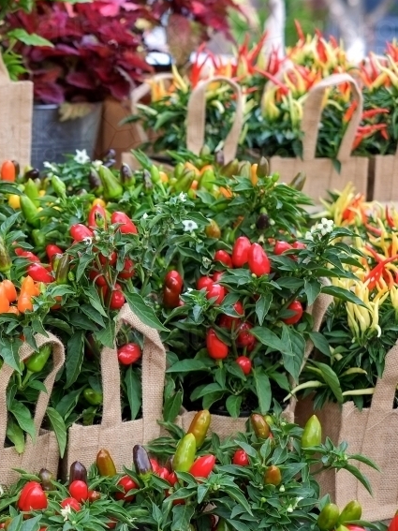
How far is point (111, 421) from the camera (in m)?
2.77
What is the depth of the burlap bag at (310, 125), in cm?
338.9
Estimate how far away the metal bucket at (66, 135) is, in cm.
350.4
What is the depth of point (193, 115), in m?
3.34
